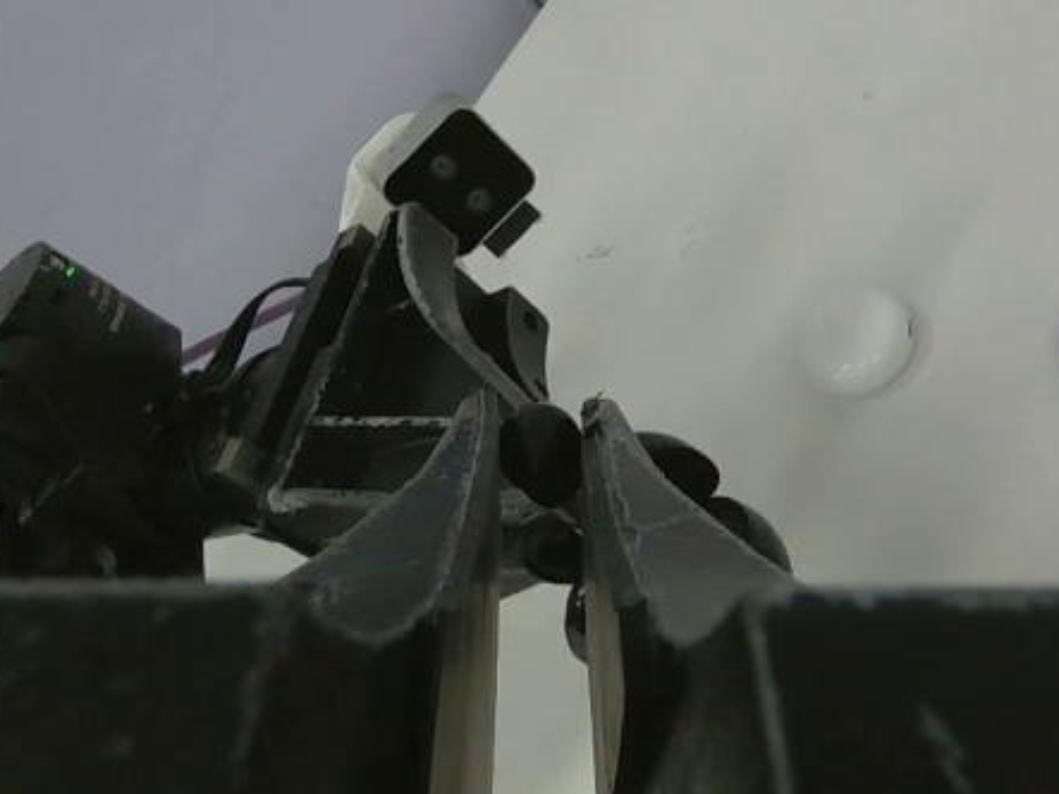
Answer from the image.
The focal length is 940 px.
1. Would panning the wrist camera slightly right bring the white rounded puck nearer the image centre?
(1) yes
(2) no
1
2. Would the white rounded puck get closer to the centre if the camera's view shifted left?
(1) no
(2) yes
1
